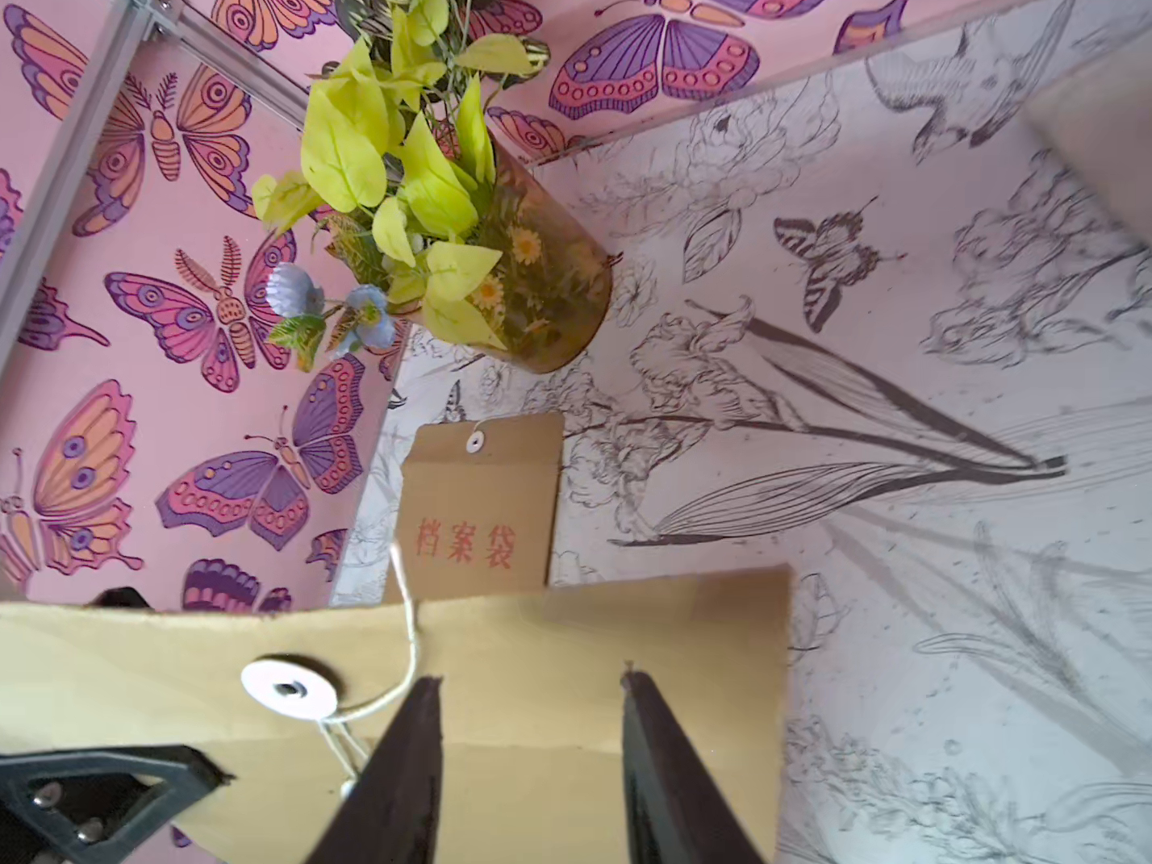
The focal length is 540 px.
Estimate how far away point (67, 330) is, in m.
0.560
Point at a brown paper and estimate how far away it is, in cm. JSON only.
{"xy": [474, 516], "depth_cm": 55.3}
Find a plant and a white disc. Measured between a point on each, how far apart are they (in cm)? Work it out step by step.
Plant: pixel (410, 153), depth: about 40.1 cm
White disc: pixel (281, 684), depth: about 13.9 cm
Offset in the image plane: about 23.7 cm
Depth offset = 40.1 - 13.9 = 26.2 cm
Total distance = sqrt(offset in the image plane^2 + depth offset^2) = sqrt(23.7^2 + 26.2^2) = 35.3 cm
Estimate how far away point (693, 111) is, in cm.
51.9
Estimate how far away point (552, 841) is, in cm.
15.7
